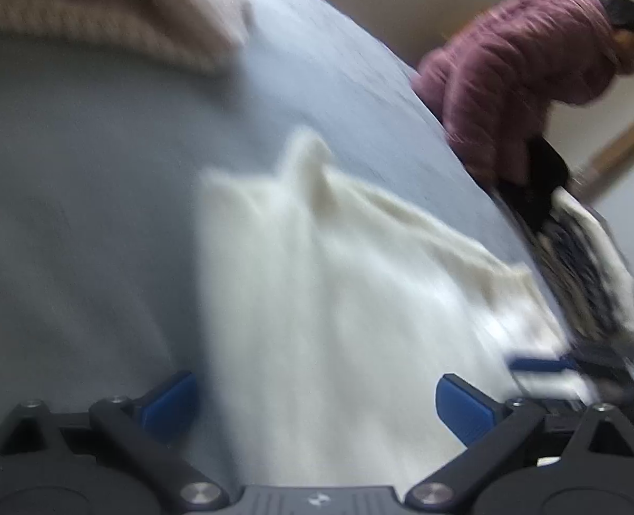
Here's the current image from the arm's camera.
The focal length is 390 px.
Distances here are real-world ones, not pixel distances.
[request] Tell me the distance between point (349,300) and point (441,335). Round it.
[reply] Close to 7 cm.
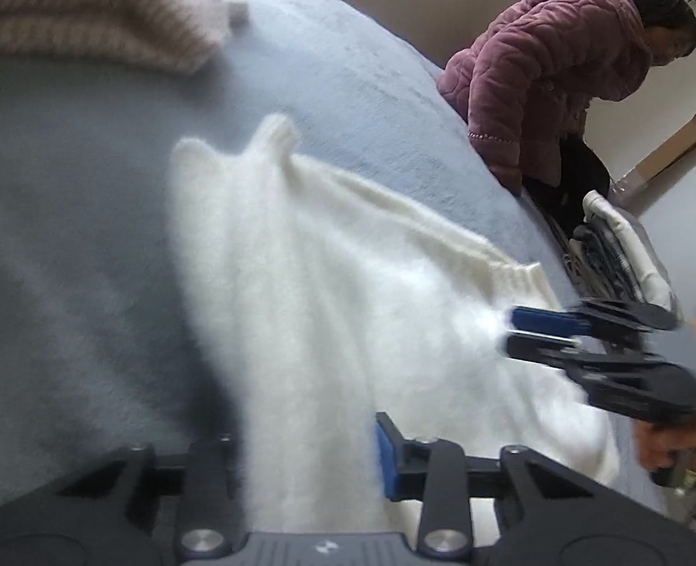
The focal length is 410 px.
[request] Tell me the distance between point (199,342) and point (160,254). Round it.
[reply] Close to 5 cm.
